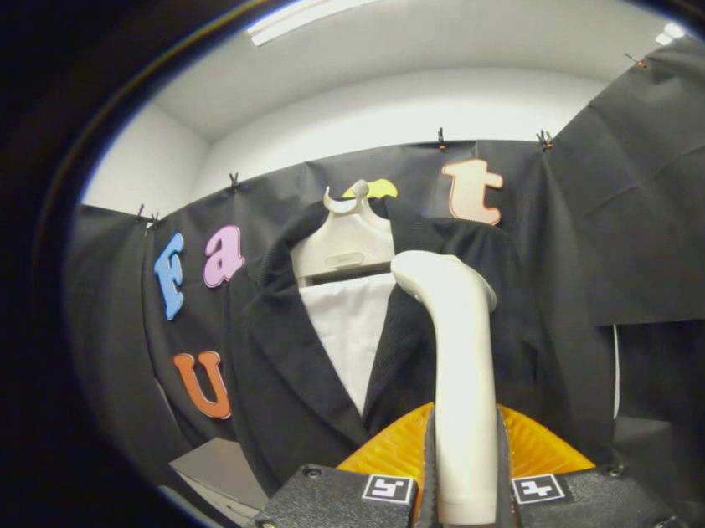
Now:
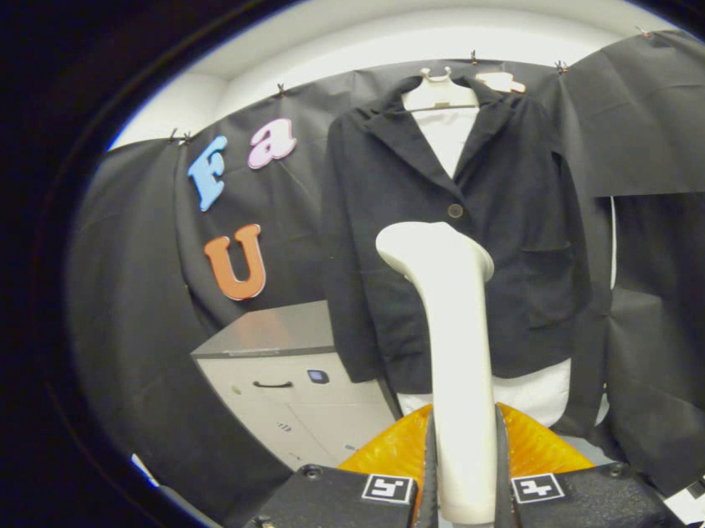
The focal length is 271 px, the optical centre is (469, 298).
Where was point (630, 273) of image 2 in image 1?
[636, 399]
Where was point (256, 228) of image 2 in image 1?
[215, 356]
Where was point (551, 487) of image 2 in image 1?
on the gripper
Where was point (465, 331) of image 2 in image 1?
moved
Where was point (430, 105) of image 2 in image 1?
[323, 264]
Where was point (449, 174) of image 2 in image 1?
[351, 405]
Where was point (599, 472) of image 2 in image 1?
on the gripper
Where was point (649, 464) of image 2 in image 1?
out of view
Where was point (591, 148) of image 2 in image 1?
[588, 256]
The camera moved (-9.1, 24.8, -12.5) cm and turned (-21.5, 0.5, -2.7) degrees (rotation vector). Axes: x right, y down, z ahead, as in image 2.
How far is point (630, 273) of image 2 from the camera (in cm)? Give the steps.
Match in image 1: (636, 399)
Lens distortion: too large to triangulate
Depth ≈ 88.9 cm
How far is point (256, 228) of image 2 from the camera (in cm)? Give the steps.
Match in image 1: (215, 356)
Lens distortion: too large to triangulate
Depth ≈ 71.2 cm
